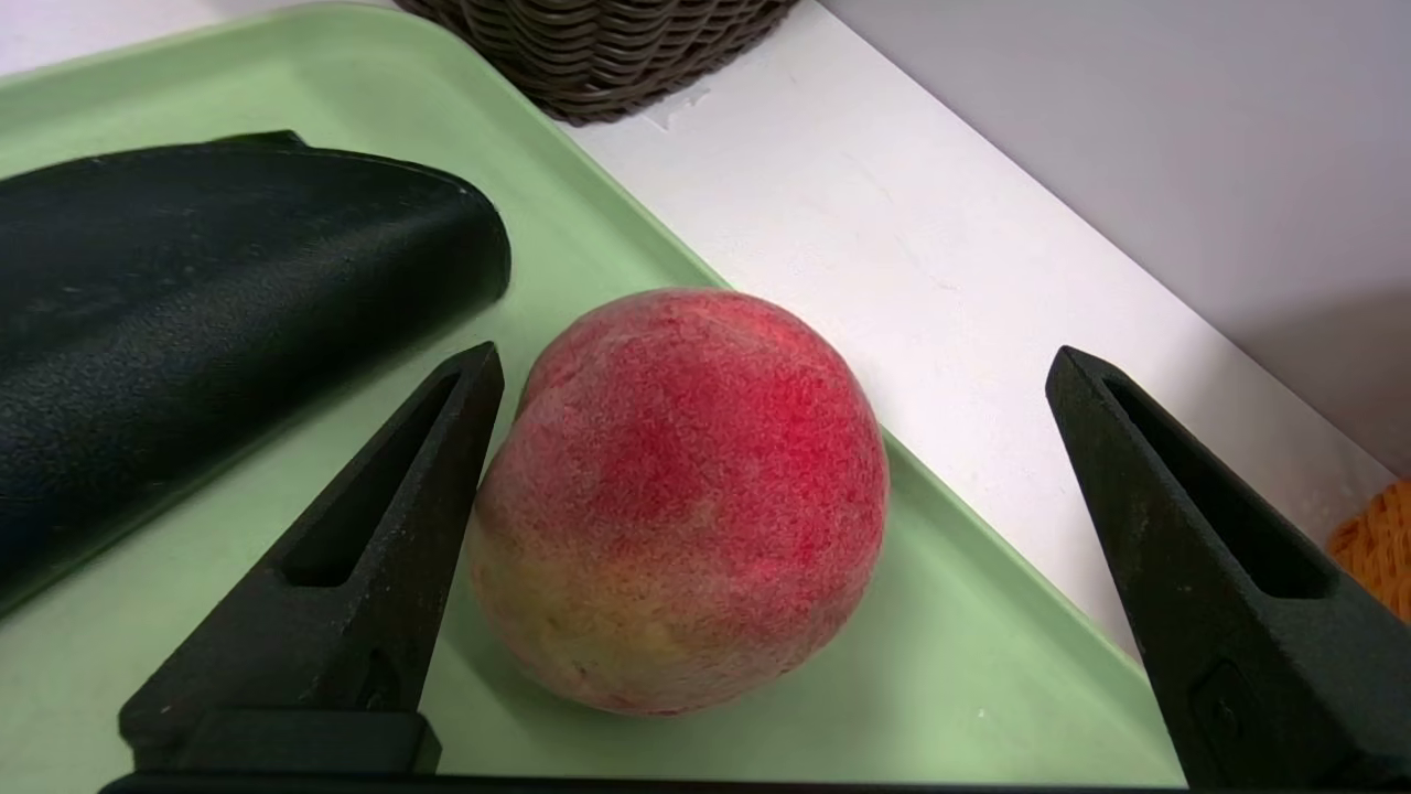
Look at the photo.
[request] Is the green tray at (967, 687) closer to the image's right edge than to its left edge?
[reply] yes
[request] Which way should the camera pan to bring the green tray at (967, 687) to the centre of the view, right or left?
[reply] right
